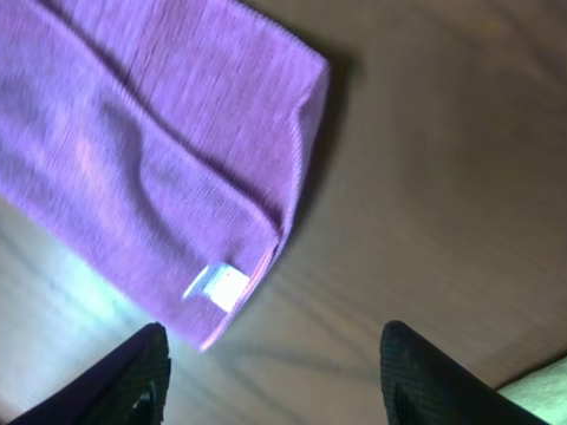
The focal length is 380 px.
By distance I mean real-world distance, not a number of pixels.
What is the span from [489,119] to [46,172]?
241 mm

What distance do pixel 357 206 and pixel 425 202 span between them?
0.036m

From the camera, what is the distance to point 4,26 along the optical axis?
20.0 centimetres

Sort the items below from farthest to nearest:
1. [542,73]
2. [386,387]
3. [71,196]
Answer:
1. [71,196]
2. [542,73]
3. [386,387]

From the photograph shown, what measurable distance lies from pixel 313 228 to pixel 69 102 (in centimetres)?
15.1

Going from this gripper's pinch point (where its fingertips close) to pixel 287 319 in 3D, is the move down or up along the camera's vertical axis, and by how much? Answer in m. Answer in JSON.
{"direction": "down", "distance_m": 0.031}

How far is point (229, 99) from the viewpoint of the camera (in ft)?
0.668

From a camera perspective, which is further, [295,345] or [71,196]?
[295,345]

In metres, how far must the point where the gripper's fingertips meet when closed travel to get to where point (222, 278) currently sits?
0.126

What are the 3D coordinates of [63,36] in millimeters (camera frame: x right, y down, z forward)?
(-120, -96, 201)

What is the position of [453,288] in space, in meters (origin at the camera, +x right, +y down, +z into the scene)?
(0.096, 0.043, 0.220)

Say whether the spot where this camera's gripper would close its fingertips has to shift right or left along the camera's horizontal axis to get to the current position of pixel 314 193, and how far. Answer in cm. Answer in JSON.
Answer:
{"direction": "right", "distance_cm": 2.1}

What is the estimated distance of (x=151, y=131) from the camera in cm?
20.8

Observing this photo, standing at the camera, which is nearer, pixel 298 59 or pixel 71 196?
pixel 298 59

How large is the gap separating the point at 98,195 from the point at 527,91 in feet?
0.751

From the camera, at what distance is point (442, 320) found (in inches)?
8.84

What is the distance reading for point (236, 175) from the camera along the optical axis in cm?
21.2

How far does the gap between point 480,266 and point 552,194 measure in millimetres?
51

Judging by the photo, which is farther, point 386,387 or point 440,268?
point 440,268

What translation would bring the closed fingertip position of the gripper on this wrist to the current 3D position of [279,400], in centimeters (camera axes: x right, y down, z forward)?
(0.1, 8.8, 15.4)

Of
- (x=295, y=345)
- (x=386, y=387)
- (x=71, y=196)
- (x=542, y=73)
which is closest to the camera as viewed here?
(x=386, y=387)

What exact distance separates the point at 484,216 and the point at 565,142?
2.05 inches

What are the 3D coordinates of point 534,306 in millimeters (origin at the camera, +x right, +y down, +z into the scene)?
(140, 52, 217)

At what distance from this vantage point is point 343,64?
0.649 ft

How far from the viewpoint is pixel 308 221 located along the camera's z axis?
21.9 centimetres

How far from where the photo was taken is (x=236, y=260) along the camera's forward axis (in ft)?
0.706

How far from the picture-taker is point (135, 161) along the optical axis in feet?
0.677
